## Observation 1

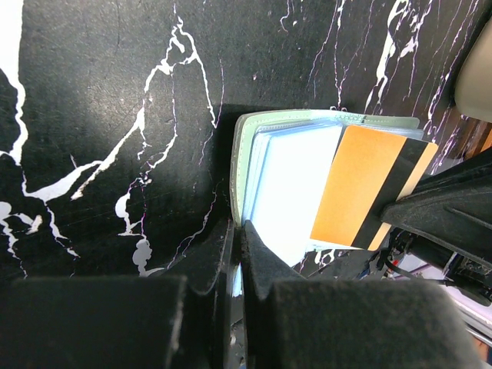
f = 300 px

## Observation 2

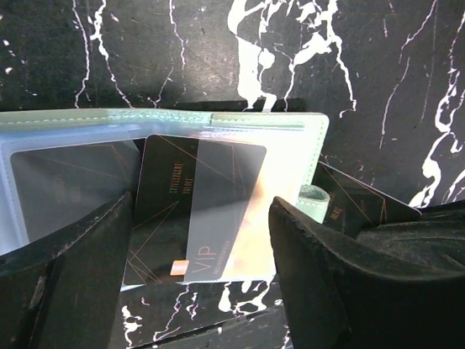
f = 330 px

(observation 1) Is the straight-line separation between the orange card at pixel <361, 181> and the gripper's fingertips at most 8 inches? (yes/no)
Yes.
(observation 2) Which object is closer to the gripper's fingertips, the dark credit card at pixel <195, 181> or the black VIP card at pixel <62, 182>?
dark credit card
